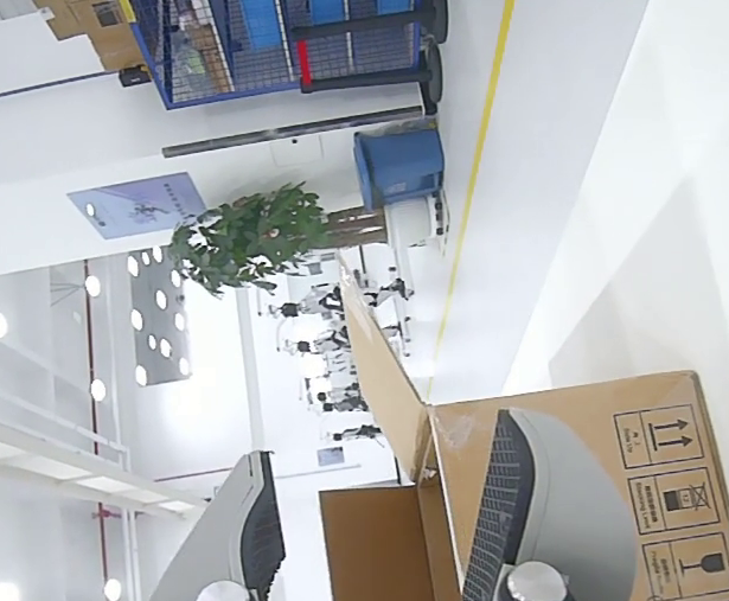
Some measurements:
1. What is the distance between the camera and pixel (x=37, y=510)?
18.2 ft
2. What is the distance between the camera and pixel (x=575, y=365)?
1.8 ft
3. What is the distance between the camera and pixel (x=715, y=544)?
1.0 ft
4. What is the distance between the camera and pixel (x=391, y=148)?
12.3 ft
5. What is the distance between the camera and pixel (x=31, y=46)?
12.0 ft
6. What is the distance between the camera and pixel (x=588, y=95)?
6.1 ft
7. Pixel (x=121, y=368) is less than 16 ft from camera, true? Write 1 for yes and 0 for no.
0
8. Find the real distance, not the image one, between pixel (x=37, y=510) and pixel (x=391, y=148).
16.0 ft
